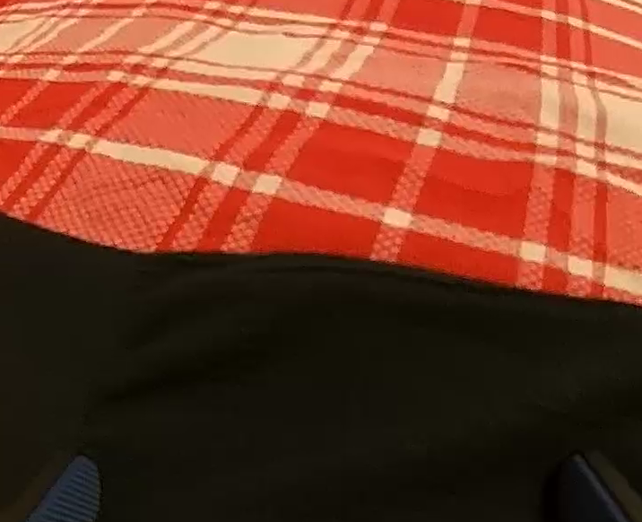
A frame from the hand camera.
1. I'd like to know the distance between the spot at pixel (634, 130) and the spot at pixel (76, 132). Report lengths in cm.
Looks like 21.0 cm.
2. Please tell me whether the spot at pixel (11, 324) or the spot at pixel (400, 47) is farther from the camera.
The spot at pixel (400, 47) sits farther back.
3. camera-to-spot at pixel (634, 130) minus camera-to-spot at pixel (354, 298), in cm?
5.9 cm, approximately.
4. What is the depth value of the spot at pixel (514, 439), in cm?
10.3 cm, roughly.
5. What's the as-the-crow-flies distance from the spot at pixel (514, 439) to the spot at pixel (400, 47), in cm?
The distance is about 17.3 cm.
